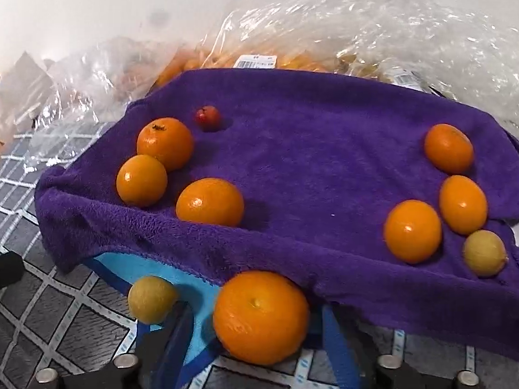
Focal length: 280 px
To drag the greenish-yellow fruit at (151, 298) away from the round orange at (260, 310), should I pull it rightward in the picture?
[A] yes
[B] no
B
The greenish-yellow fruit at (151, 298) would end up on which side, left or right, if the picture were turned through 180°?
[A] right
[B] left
A
